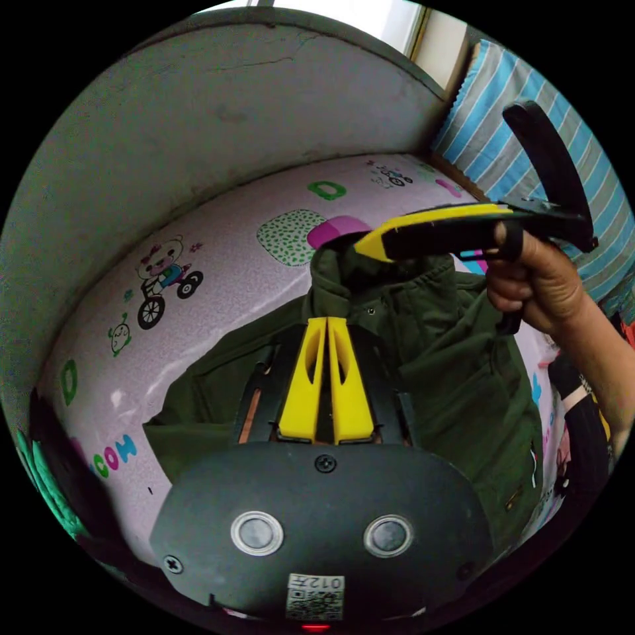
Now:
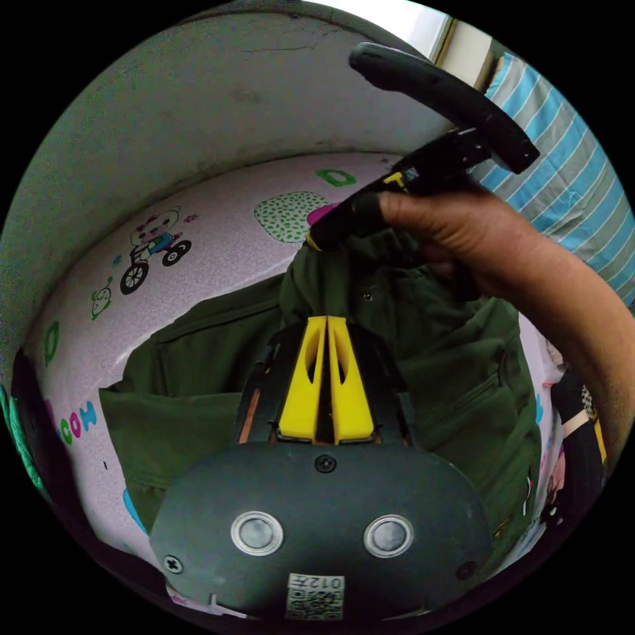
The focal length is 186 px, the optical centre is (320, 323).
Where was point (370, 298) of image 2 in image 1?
[373, 312]
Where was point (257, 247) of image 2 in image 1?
[267, 273]
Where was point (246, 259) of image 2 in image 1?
[259, 286]
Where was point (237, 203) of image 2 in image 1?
[238, 228]
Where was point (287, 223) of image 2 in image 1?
[290, 245]
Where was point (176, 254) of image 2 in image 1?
[190, 286]
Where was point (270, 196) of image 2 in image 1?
[269, 218]
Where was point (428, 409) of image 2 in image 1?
[431, 400]
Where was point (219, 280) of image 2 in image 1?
[238, 309]
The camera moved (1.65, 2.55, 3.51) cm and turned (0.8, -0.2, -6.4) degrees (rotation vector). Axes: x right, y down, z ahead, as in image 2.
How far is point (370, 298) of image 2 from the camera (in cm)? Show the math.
Match in image 1: (373, 312)
Lens distortion: small
Without the rotation = (373, 312) rotated by (-0.8, 0.2, 6.4) degrees = (374, 321)
Parallax in y = 321 - 298 = 23 px
Pixels from centre = 321 - 323 = -2 px
Depth = (focal length · move down - pixels from centre · move ahead) / parallax = (186 · 2.55 - (-2) · 3.51) / 23 = (474.3 - (-7.02)) / 23 = 481.32 / 23 = 20.9 cm
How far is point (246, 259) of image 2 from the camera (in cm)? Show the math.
Match in image 1: (259, 286)
Lens distortion: too large to triangulate
Depth ≈ 23.2 cm
